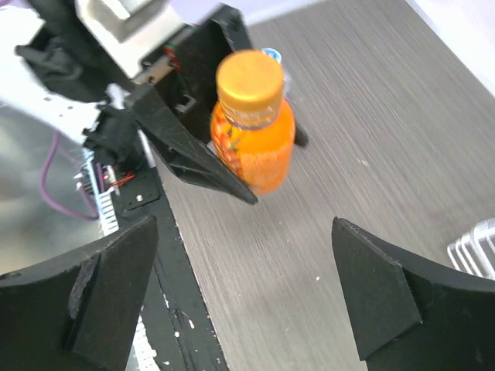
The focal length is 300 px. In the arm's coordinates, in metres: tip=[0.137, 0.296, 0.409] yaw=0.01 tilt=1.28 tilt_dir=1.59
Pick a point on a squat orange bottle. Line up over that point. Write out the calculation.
Squat orange bottle: pixel (253, 127)
Going straight down, the gripper lands at: (253, 288)
Offset right in the image ≈ 0.005 m
Offset up in the image ≈ 0.066 m
Image right, in the arm's axes = (cos(yaw), sin(yaw)) = (cos(0.01), sin(0.01)) = (1.000, 0.010)
Image up, in the arm's axes = (-sin(yaw), cos(yaw)) = (-0.010, 1.000)
Move = offset right × image right + offset up × image up = 0.005 × (1.000, 0.010) + 0.066 × (-0.010, 1.000) = (0.004, 0.066) m
Goal = tip + move = (0.137, 0.296) + (0.004, 0.066) = (0.141, 0.362) m
Distance to move = √(0.004² + 0.066²) = 0.066 m
Lined up to begin with (within 0.02 m)? 0.066 ≥ 0.02, so no
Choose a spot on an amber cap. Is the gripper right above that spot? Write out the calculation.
Amber cap: pixel (250, 76)
Going straight down, the gripper lands at: (253, 288)
Offset right in the image ≈ 0.004 m
Offset up in the image ≈ 0.082 m
Image right, in the arm's axes = (cos(yaw), sin(yaw)) = (cos(0.01), sin(0.01)) = (1.000, 0.010)
Image up, in the arm's axes = (-sin(yaw), cos(yaw)) = (-0.010, 1.000)
Move = offset right × image right + offset up × image up = 0.004 × (1.000, 0.010) + 0.082 × (-0.010, 1.000) = (0.003, 0.082) m
Goal = tip + move = (0.137, 0.296) + (0.003, 0.082) = (0.140, 0.378) m
Distance to move = √(0.003² + 0.082²) = 0.082 m
Lined up (within 0.02 m)? 0.082 ≥ 0.02, so no
